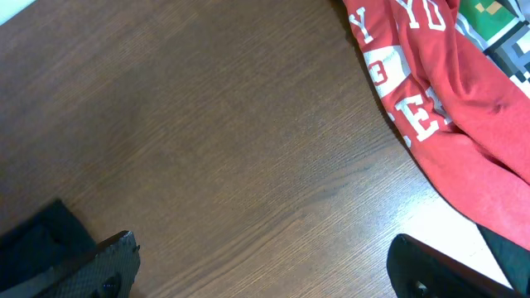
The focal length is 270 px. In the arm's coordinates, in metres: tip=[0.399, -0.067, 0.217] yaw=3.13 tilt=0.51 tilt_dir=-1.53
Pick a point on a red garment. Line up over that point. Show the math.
Red garment: pixel (468, 141)
Where the gripper would land: (268, 193)
Error right in the image ≈ 0.221 m
Error up in the image ≈ 0.061 m
Image right, in the arm's axes = (cos(yaw), sin(yaw)) = (cos(3.13), sin(3.13)) = (-1.000, 0.012)
Image up, in the arm's axes = (-sin(yaw), cos(yaw)) = (-0.012, -1.000)
Move = error right × image right + error up × image up = 0.221 × (-1.000, 0.012) + 0.061 × (-0.012, -1.000) = (-0.222, -0.058) m
New position = tip + move = (0.399, -0.067) + (-0.222, -0.058) = (0.177, -0.125) m
Distance to move = √((-0.222)² + (-0.058)²) = 0.229 m
Lined up before moving (within 0.02 m)? 0.229 ≥ 0.02, so no
